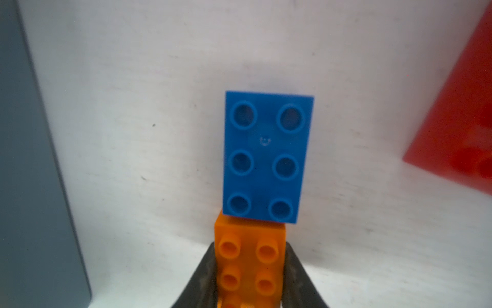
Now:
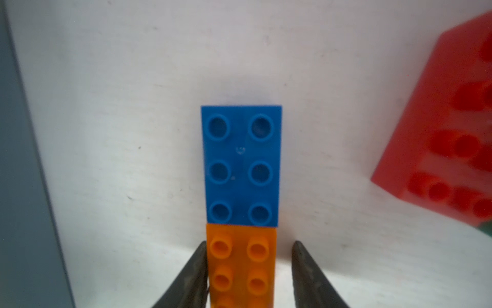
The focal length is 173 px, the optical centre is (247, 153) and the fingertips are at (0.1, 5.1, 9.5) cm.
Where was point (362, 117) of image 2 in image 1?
[397, 90]
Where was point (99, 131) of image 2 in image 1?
[111, 108]
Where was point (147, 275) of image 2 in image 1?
[161, 257]
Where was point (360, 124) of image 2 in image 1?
[394, 98]
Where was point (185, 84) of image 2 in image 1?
[203, 56]
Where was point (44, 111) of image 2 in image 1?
[53, 86]
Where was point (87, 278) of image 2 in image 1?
[102, 259]
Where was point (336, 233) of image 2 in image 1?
[360, 216]
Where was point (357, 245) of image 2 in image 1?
[383, 229]
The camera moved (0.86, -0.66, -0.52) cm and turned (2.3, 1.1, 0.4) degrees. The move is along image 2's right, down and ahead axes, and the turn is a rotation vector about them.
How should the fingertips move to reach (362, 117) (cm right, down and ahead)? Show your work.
Match in image 1: (397, 90)
Lens distortion: small
Without the rotation = (397, 90) rotated by (-2.3, -1.1, -0.4) degrees = (389, 98)
Disparity in x = 389 - 362 = 27 px
Pixels from centre = 389 - 247 = 142 px
Depth = (focal length * move right - pixels from centre * move ahead) / disparity = (173 * 0.86 - 142 * (-0.52)) / 27 = (148.78 - (-73.84)) / 27 = 222.62 / 27 = 8.2 cm
Right of the camera = (x - centre x) * depth / focal length = (362 - 247) * 8.2 / 173 = 5.5 cm
Down from the camera = (y - centre y) * depth / focal length = (117 - 153) * 8.2 / 173 = -1.7 cm
Offset = (right, down, depth) - fingertips = (5.5, -1.7, 8.2) - (0.1, 5.1, 9.5) = (5.4, -6.8, -1.3) cm
If I closed now, would that point be between the fingertips? no
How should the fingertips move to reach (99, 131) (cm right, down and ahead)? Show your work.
Match in image 1: (111, 108)
Lens distortion: small
Without the rotation = (111, 108) rotated by (-2.3, -1.1, -0.4) degrees = (107, 116)
Disparity in y = 116 - 131 = -15 px
Pixels from centre = 116 - 153 = -37 px
Depth = (focal length * move down - pixels from centre * move ahead) / disparity = (173 * (-0.66) - (-37) * (-0.52)) / (-15) = (-114.18 - 19.24) / (-15) = -133.42 / (-15) = 8.9 cm
Right of the camera: about -7.7 cm
Down from the camera: about -1.0 cm
Offset = (right, down, depth) - fingertips = (-7.7, -1.0, 8.9) - (0.1, 5.1, 9.5) = (-7.8, -6.1, -0.6) cm
If I closed now, would that point be between the fingertips? no
